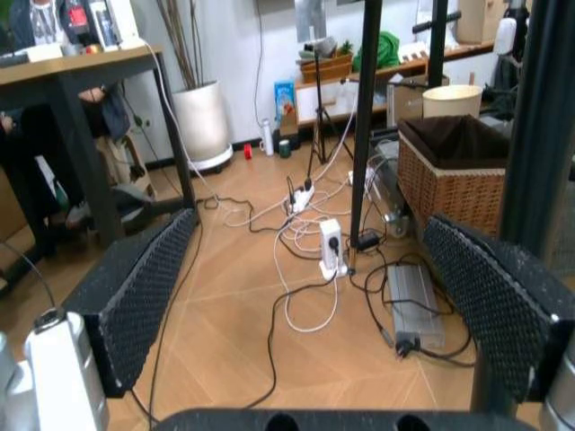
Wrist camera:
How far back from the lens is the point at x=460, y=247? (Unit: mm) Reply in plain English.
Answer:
The point at x=460, y=247 lies at roughly 97 millimeters from the camera.
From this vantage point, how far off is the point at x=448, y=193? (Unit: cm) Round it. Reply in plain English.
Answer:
The z-distance from the camera to the point at x=448, y=193 is 95 centimeters.
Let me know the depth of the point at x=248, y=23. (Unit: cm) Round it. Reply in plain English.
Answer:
The point at x=248, y=23 lies at roughly 237 centimeters from the camera.
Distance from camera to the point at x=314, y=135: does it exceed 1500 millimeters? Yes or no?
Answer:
Yes.
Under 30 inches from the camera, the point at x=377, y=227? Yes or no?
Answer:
No.
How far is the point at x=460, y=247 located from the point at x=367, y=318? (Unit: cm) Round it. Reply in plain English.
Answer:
The point at x=460, y=247 and the point at x=367, y=318 are 96 centimeters apart.
